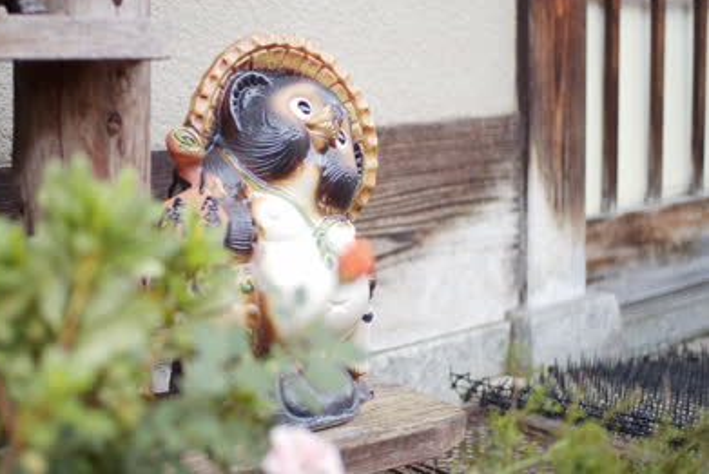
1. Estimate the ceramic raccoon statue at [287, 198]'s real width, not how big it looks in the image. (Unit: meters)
0.31 meters
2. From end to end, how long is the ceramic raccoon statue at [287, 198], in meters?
0.59 meters
